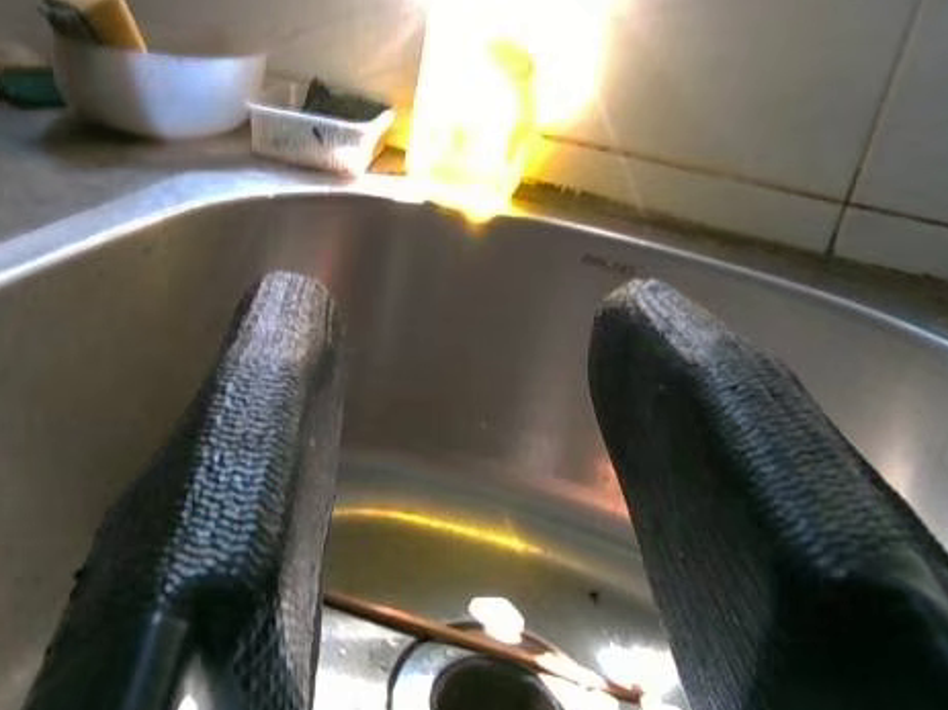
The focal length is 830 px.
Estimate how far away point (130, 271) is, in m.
0.362
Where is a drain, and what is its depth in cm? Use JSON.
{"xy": [486, 698], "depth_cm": 39.9}
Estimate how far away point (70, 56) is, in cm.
46.9
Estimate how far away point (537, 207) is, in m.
0.482
